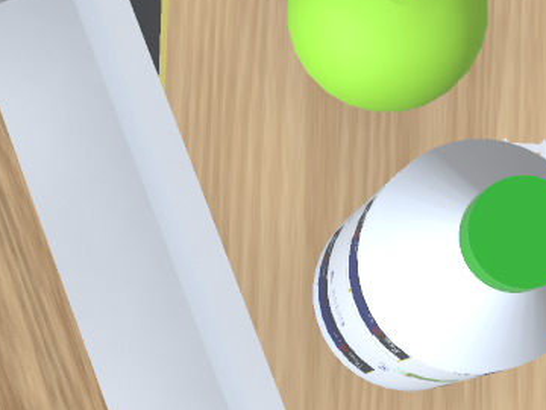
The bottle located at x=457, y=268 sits 594mm from the camera.
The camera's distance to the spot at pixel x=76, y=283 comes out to 739mm.
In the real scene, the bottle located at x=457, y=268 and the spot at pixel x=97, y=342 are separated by 183mm, point to point.
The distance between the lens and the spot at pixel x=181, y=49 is 756mm.
